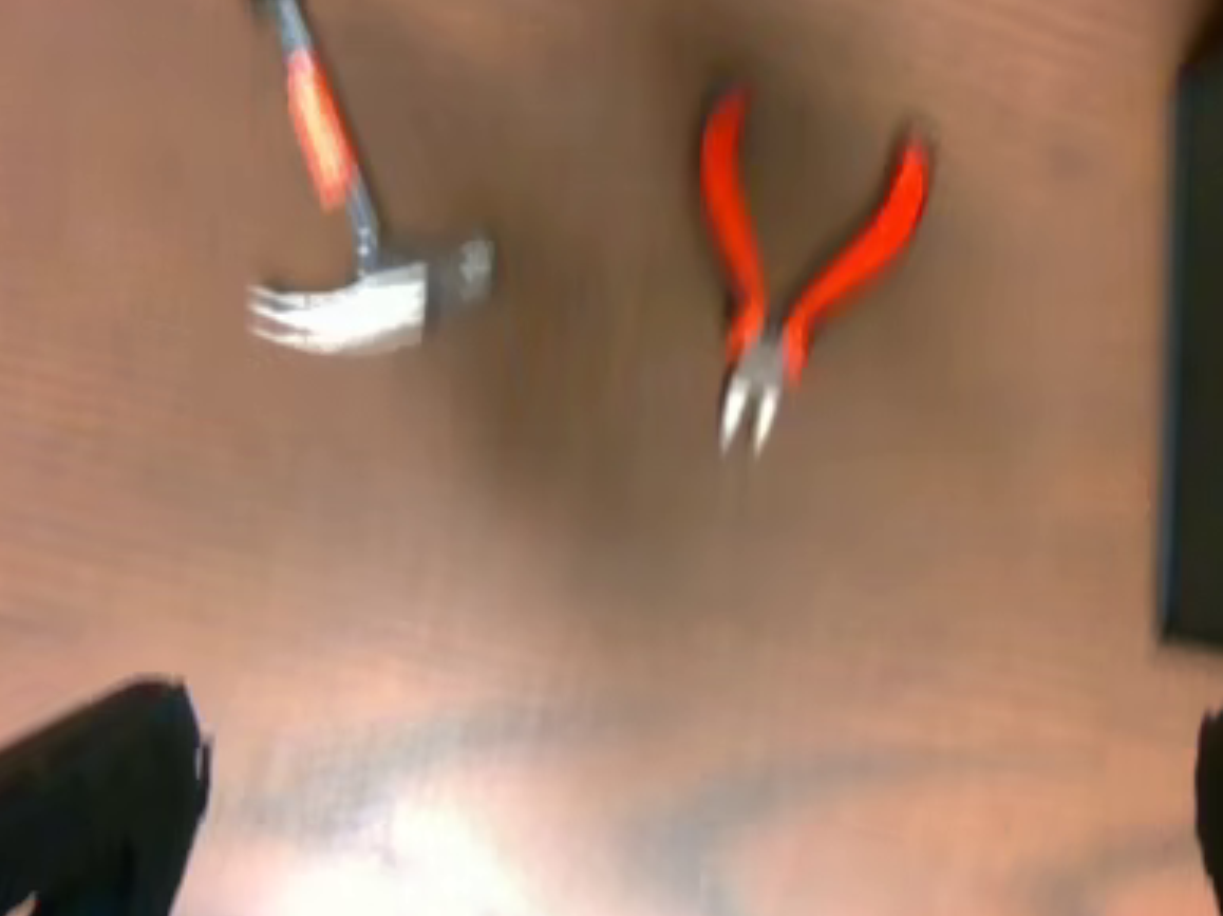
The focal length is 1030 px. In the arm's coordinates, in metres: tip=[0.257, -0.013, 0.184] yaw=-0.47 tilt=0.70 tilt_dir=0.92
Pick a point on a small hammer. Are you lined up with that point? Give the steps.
Small hammer: pixel (372, 315)
Going straight down, the gripper lands at: (592, 660)
Gap right in the picture ≈ -0.064 m
Gap up in the picture ≈ 0.091 m
Picture right, in the arm's axes = (cos(yaw), sin(yaw)) = (cos(-0.47), sin(-0.47)) = (0.892, -0.453)
Picture up, in the arm's axes = (-sin(yaw), cos(yaw)) = (0.453, 0.892)
Move = gap right × picture right + gap up × picture up = -0.064 × (0.892, -0.453) + 0.091 × (0.453, 0.892) = (-0.016, 0.110) m
New position = tip + move = (0.257, -0.013) + (-0.016, 0.110) = (0.241, 0.097) m
Length of the move = √((-0.016)² + 0.110²) = 0.111 m
Lined up (within 0.02 m)? 0.111 ≥ 0.02, so no
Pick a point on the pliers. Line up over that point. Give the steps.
Pliers: pixel (768, 328)
Going straight down, the gripper lands at: (592, 660)
Gap right in the picture ≈ 0.046 m
Gap up in the picture ≈ 0.094 m
Picture right, in the arm's axes = (cos(yaw), sin(yaw)) = (cos(-0.47), sin(-0.47)) = (0.892, -0.453)
Picture up, in the arm's axes = (-sin(yaw), cos(yaw)) = (0.453, 0.892)
Move = gap right × picture right + gap up × picture up = 0.046 × (0.892, -0.453) + 0.094 × (0.453, 0.892) = (0.084, 0.063) m
New position = tip + move = (0.257, -0.013) + (0.084, 0.063) = (0.341, 0.050) m
Length of the move = √(0.084² + 0.063²) = 0.105 m
Lined up to begin with (within 0.02 m)? 0.105 ≥ 0.02, so no
